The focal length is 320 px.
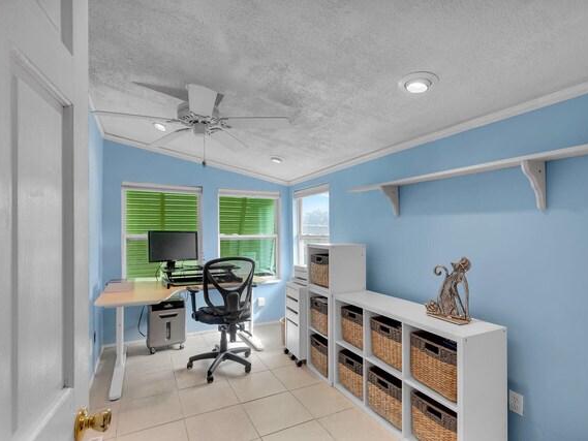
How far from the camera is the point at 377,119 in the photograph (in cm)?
228

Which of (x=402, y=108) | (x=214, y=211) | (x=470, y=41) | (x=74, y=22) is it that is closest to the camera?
(x=74, y=22)

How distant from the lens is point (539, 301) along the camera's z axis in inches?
71.0

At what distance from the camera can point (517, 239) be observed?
1904mm

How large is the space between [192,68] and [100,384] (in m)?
2.74

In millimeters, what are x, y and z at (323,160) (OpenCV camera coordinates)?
(322, -648, 3474)

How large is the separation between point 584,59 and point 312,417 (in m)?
2.57

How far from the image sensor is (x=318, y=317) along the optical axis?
300 centimetres

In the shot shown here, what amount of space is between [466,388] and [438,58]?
66.4 inches

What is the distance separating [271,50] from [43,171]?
133 cm

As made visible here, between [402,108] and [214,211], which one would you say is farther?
[214,211]

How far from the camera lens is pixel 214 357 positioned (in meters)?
3.18

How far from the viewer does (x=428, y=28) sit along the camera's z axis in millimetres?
1323

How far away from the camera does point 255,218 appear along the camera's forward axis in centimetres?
463

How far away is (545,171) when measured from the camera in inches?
69.2

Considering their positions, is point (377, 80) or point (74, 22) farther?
point (377, 80)

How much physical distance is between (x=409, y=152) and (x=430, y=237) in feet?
2.34

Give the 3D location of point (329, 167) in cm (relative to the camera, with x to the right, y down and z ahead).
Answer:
(40, -61, 372)

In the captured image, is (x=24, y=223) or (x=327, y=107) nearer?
(x=24, y=223)

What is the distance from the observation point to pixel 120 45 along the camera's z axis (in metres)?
1.71

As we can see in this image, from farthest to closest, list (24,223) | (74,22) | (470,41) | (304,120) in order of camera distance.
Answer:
(304,120) → (470,41) → (74,22) → (24,223)

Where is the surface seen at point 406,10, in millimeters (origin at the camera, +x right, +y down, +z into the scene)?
(431, -803, 1239)

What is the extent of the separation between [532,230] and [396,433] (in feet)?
5.03
